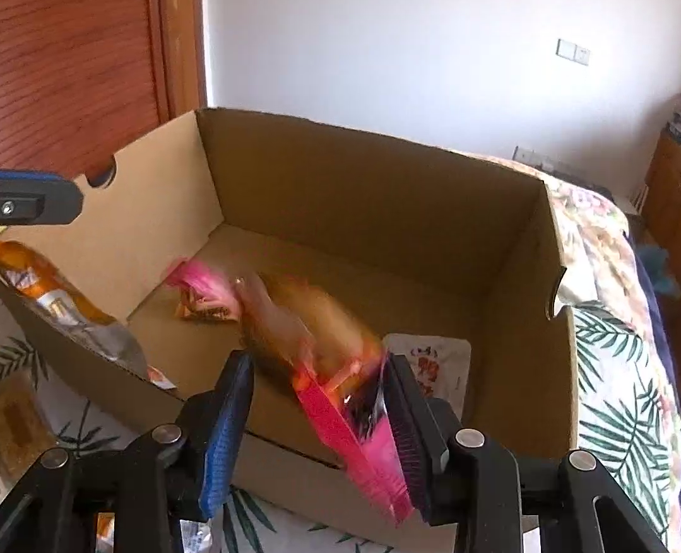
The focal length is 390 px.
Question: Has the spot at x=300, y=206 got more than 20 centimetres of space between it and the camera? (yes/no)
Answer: Yes

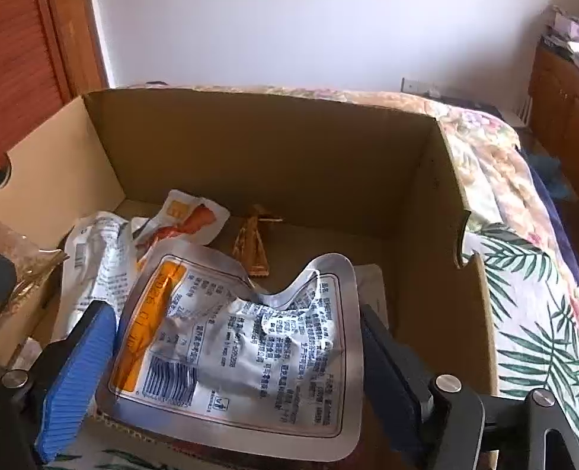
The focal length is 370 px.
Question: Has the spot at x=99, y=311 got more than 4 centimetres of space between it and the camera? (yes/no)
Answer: Yes

